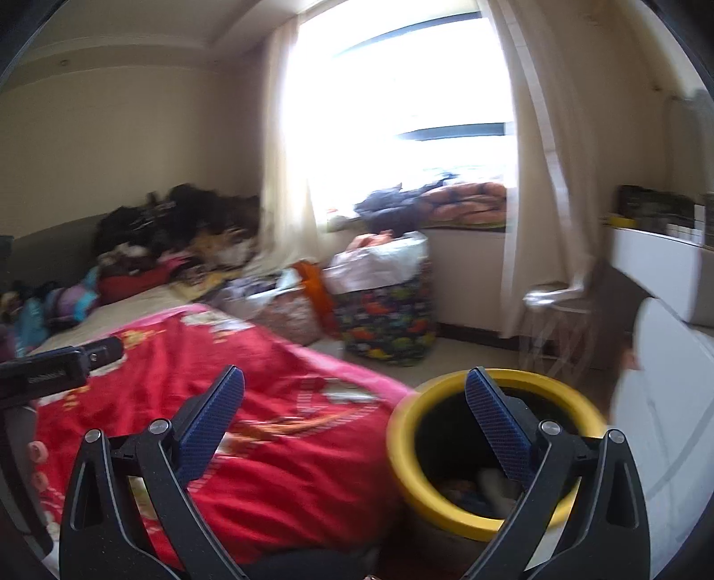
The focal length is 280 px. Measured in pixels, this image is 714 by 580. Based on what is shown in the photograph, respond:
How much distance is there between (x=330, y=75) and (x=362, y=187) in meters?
1.469

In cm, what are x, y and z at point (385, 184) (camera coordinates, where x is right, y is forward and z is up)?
(23.8, 203.8, 85.5)

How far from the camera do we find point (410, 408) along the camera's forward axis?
309 mm

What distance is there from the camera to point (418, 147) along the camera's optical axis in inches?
80.09

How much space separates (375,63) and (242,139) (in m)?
1.536

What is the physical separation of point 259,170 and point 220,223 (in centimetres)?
74.8

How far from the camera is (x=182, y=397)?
1.089 feet

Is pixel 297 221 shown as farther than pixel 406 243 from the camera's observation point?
Yes

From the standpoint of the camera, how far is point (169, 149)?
72.41 inches

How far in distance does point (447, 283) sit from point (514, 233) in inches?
20.52

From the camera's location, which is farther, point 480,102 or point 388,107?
point 388,107

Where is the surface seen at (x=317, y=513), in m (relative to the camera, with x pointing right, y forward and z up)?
(-0.039, 0.207, -0.222)

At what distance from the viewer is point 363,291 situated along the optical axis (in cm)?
124.7

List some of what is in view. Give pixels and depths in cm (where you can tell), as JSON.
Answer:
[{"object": "patterned hamper", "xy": [388, 312], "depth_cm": 124.7}, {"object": "yellow-rimmed trash bin", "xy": [446, 513], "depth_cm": 16.9}, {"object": "white cabinet", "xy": [660, 402]}, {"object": "red blanket", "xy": [268, 446], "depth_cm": 26.7}]

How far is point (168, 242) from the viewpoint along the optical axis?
4.802ft

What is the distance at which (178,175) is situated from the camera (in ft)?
6.443

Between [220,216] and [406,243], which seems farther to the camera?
[220,216]

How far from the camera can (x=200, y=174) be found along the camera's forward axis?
84.20 inches
